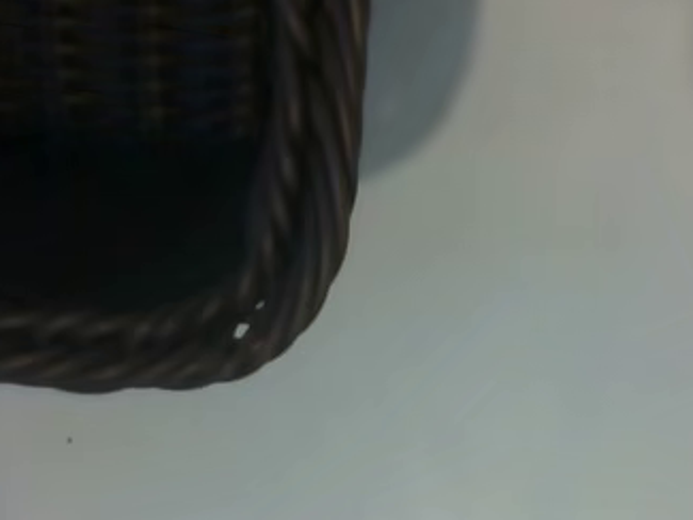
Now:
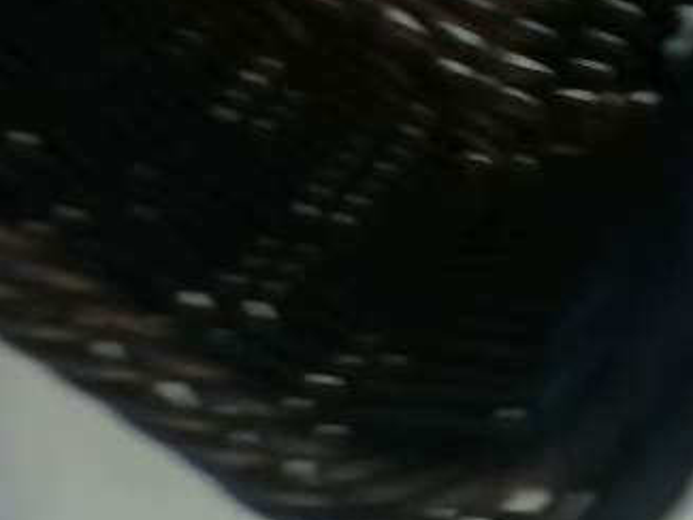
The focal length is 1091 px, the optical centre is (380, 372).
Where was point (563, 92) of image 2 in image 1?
moved
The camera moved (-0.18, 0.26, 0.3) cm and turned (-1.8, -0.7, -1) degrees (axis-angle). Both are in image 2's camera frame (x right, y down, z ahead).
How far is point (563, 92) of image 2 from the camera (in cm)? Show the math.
Match in image 1: it moved, so can't triangulate
Depth ≈ 26.2 cm
